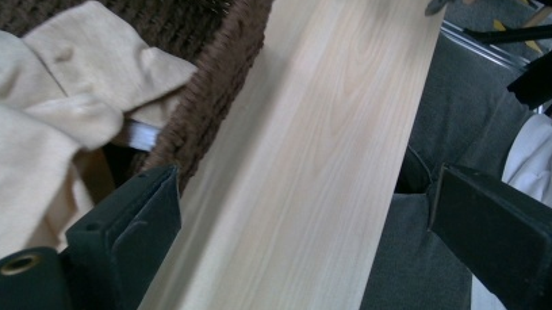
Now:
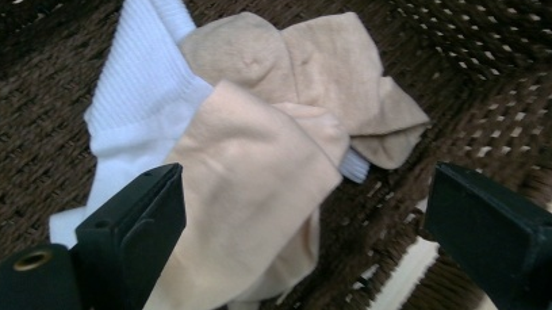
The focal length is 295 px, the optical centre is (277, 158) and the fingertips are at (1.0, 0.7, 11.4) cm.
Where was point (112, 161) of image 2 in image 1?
out of view
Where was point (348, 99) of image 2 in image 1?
[113, 79]
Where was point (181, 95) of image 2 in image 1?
out of view
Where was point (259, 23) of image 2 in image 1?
out of view
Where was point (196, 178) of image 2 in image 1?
out of view
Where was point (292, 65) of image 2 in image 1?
[45, 65]
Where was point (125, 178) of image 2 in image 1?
out of view
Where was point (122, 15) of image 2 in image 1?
out of view
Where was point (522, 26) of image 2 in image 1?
out of view
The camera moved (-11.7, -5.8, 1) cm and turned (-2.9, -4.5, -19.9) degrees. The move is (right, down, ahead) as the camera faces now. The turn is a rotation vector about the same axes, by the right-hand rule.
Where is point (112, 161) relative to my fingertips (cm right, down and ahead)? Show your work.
Same point in image 1: out of view, so can't triangulate
Depth ≈ 17.6 cm
Right of the camera = (x − centre x) × depth ÷ focal length = (112 − 277) × 17.6 ÷ 295 = -9.8 cm
Down from the camera = (y − centre y) × depth ÷ focal length = (161 − 158) × 17.6 ÷ 295 = 0.2 cm
From the fingertips = (right, down, depth) − fingertips = (-9.8, 0.2, 17.6) − (1.0, 0.7, 11.4) = (-10.8, -0.5, 6.2) cm
Between the fingers? no
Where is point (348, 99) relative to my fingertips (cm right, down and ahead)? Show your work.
Same point in image 1: (113, 79)
Lens distortion: small
With the camera's turn undone = (113, 79) rotated by (2.9, 4.5, 19.9) degrees = (177, 19)
Disparity in x = 177 − 348 = -171 px
Pixels from centre = 177 − 277 = -100 px
Depth = (focal length × move right − pixels from centre × move ahead) ÷ disparity = (295 × (-11.7) − (-100) × 1) ÷ (-171) = (-3451.5 − (-100)) ÷ (-171) = -3351.5 ÷ (-171) = 19.6 cm
Right of the camera = (x − centre x) × depth ÷ focal length = (348 − 277) × 19.6 ÷ 295 = 4.7 cm
Down from the camera = (y − centre y) × depth ÷ focal length = (99 − 158) × 19.6 ÷ 295 = -3.9 cm
From the fingertips = (right, down, depth) − fingertips = (4.7, -3.9, 19.6) − (1.0, 0.7, 11.4) = (3.7, -4.6, 8.2) cm
Between the fingers? no
